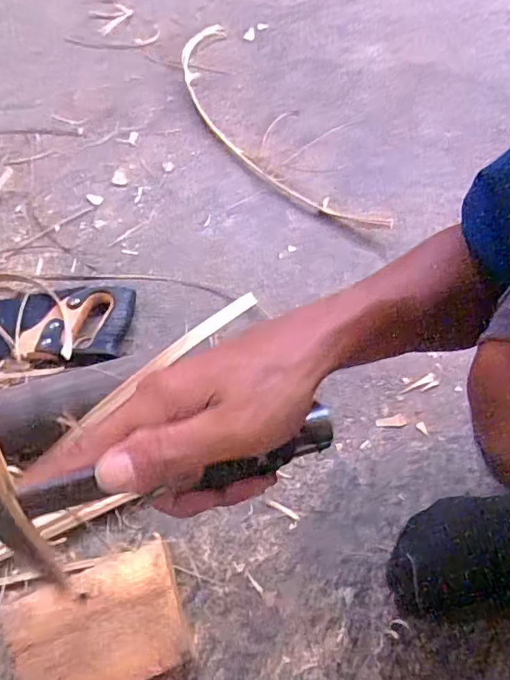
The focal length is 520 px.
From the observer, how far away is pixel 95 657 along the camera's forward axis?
1.549 feet

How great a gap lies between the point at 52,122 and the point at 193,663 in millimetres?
858

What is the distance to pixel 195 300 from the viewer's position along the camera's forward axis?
73.1cm

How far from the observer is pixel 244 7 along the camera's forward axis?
3.627ft

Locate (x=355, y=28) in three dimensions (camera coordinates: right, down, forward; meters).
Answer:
(0.195, -0.608, 1.057)

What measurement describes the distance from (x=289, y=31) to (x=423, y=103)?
0.32 m

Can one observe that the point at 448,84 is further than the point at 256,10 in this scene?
No

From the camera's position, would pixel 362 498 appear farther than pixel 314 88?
No

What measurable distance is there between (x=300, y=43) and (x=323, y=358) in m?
0.96

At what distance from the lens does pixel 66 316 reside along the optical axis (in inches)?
26.82

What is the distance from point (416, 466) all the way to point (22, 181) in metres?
0.73

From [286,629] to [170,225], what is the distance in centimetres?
57.0

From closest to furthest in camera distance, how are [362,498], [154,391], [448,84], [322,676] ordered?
[154,391] < [322,676] < [362,498] < [448,84]

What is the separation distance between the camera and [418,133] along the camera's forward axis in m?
0.90

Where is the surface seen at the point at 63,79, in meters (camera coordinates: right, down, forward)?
(-0.350, -0.472, 0.956)

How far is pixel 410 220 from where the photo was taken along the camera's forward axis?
786 millimetres

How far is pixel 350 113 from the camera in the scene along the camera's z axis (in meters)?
0.93

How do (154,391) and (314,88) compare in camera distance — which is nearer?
(154,391)

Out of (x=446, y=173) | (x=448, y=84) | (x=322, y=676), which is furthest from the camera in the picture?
(x=448, y=84)

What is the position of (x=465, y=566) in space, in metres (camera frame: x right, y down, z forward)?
(0.222, 0.241, 0.550)

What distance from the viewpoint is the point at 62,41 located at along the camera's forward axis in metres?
1.03

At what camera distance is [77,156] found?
873 millimetres

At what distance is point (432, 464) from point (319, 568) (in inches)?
7.02
